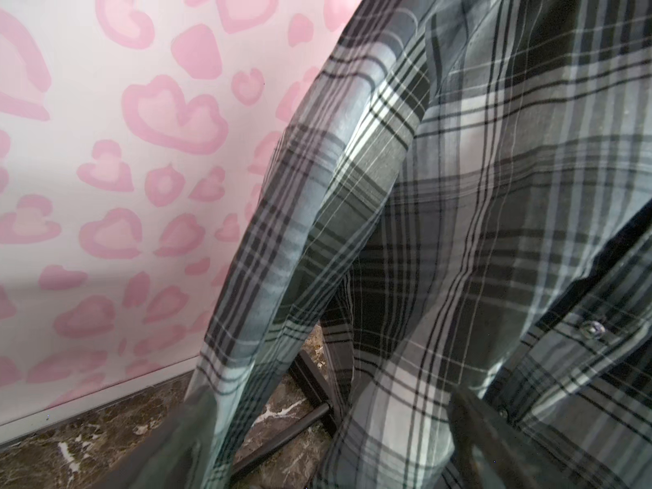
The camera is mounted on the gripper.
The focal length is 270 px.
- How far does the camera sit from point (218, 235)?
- Roughly 39.8 centimeters from the viewpoint.
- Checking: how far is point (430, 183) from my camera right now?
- 15.1 centimeters.
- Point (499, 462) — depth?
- Maybe 6.8 centimeters.
